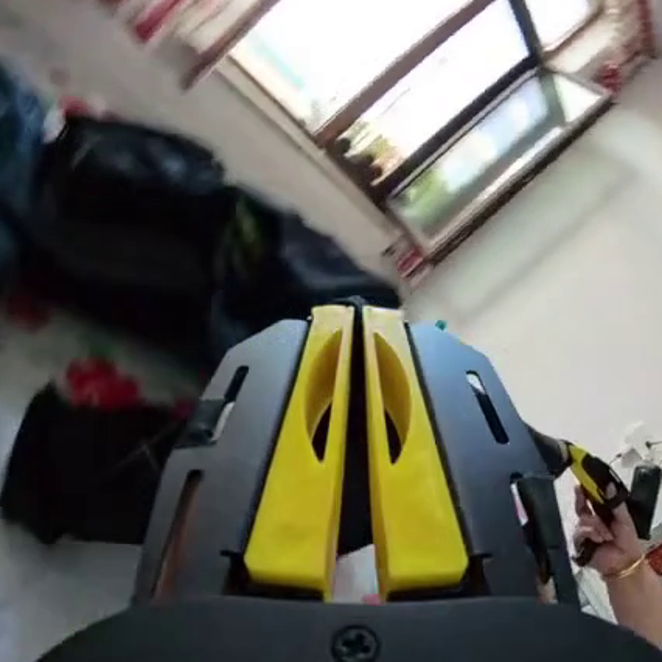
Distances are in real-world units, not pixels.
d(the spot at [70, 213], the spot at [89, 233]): 5 cm
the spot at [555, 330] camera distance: 240 cm
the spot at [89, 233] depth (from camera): 65 cm
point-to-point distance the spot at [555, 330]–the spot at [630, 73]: 205 cm
